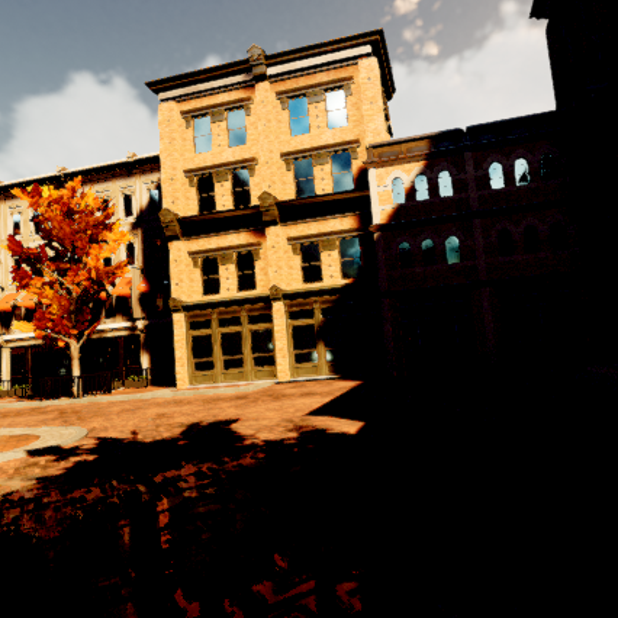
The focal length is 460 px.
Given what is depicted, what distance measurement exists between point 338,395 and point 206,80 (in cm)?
1706

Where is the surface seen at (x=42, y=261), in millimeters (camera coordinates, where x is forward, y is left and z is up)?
(22001, 12062, 2239)

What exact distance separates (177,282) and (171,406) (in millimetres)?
8581

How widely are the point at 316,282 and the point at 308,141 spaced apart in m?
6.58

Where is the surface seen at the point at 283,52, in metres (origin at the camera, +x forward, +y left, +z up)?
(21.17, 1.10, 11.90)

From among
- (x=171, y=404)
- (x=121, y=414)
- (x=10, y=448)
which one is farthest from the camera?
(x=171, y=404)

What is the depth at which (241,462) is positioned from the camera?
681cm

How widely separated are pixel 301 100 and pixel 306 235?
6570 millimetres

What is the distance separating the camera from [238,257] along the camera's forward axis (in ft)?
72.6

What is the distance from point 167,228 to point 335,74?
1070 centimetres

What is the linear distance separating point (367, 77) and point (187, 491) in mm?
19808

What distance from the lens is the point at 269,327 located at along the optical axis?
70.1 ft

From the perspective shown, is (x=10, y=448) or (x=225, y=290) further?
(x=225, y=290)

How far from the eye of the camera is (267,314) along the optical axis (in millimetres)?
21451

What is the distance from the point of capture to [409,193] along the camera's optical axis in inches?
754

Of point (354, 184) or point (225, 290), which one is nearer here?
point (354, 184)

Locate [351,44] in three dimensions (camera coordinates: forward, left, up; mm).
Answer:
(20433, -1992, 11993)

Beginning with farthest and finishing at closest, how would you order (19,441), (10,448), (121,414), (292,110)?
(292,110)
(121,414)
(19,441)
(10,448)

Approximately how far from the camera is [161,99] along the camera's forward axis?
23.4 m

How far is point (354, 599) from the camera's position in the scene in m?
2.89

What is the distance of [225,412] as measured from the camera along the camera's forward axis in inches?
497

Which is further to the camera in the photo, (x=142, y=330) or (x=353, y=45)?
(x=142, y=330)

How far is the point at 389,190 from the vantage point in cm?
1940
